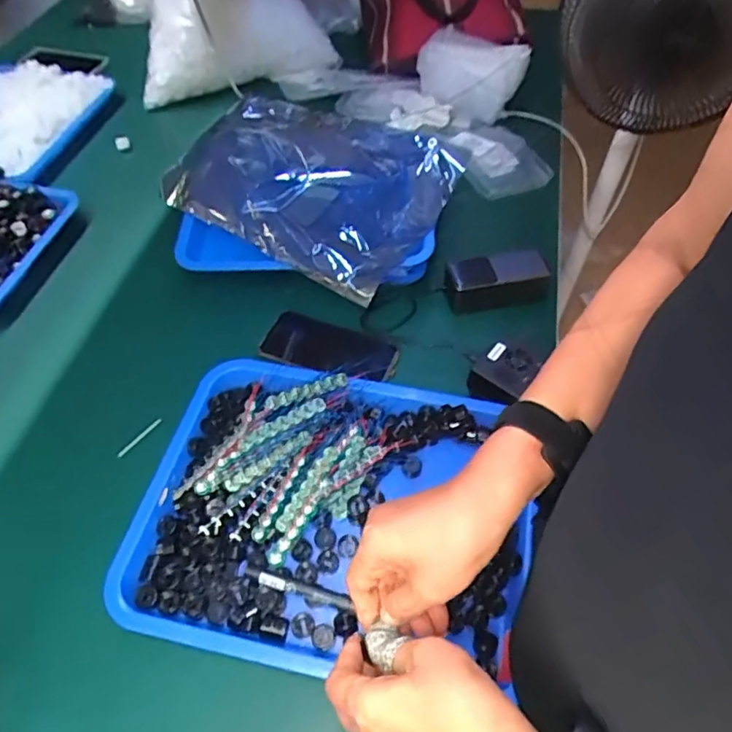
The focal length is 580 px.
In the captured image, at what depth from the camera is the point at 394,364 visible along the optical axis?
2.325 feet

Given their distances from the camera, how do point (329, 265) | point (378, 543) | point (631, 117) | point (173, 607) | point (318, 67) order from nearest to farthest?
1. point (378, 543)
2. point (173, 607)
3. point (329, 265)
4. point (631, 117)
5. point (318, 67)

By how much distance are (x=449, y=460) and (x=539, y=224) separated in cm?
54.1

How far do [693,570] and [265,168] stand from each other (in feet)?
2.448

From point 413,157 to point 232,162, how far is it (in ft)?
0.812

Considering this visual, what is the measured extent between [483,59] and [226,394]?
0.714 metres

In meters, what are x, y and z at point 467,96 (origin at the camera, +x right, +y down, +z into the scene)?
(0.171, -0.453, 0.972)

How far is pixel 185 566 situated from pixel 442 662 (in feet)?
1.027

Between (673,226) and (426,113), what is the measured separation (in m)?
0.683

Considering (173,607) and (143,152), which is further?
(143,152)

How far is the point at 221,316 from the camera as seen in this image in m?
0.808

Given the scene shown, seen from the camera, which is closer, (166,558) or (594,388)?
(594,388)

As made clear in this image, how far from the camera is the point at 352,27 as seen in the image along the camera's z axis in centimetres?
109.1

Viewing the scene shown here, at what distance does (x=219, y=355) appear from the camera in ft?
2.767

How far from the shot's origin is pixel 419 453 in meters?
0.627

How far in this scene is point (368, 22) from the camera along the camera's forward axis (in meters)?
1.135

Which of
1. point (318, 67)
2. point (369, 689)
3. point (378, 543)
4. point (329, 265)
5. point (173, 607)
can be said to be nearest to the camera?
point (369, 689)

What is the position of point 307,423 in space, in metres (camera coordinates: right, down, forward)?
(-0.061, 0.059, 0.598)

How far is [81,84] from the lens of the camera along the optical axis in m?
1.020

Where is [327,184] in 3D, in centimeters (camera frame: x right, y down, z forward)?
(-5.0, -23.8, 75.6)

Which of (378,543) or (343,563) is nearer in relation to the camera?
(378,543)

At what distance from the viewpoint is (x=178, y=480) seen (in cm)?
58.7

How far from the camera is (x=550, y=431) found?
1.215 feet
